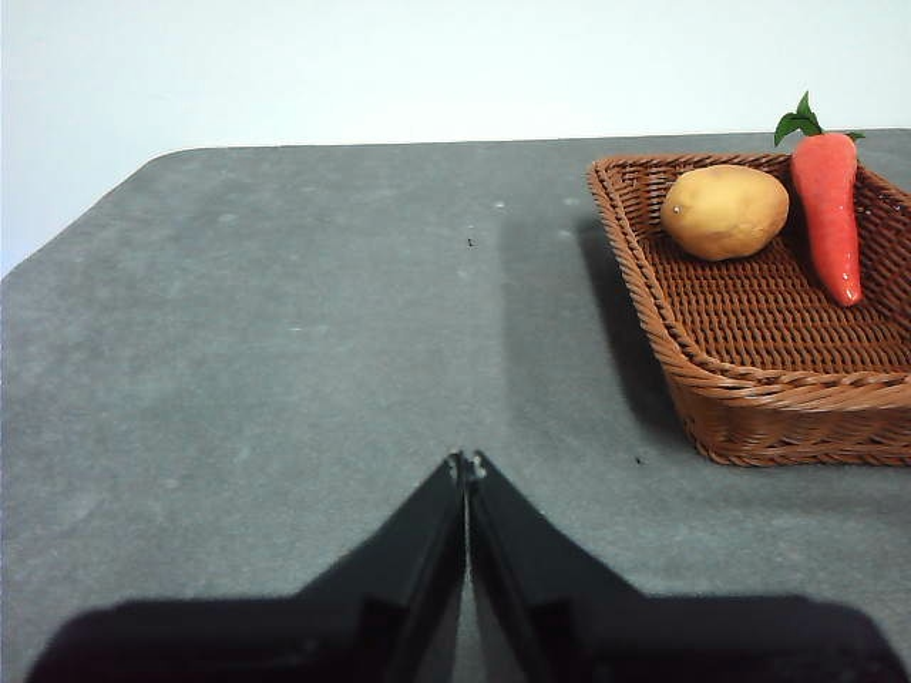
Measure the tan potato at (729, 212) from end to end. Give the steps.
Physical size ≈ 7.9 cm
Opposite edges: (661, 212), (786, 212)
Size in the image = 786 − 661 = 125 px
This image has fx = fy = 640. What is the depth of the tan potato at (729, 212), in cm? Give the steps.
Depth = focal length × physical size ÷ size in the image = 640 × 7.9 ÷ 125 = 40.4 cm
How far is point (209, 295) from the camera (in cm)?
44.0
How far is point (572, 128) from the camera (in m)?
0.74
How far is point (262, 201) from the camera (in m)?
0.59
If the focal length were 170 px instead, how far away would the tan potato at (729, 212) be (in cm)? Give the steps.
Depth = focal length × physical size ÷ size in the image = 170 × 7.9 ÷ 125 = 10.7 cm
